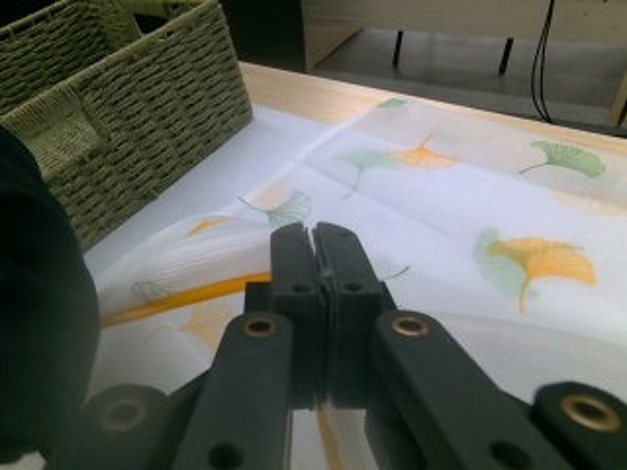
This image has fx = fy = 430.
How far off is the patterned cloth @ 469,196 from whoever took this picture? A rough figure will do.
Roughly 31 cm.
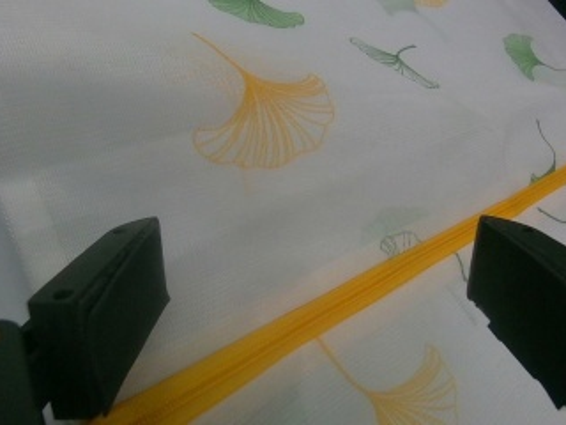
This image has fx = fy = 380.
How far off is the surface at 448,144 from whoever took this picture? A rough figure will do.
Roughly 21 cm.
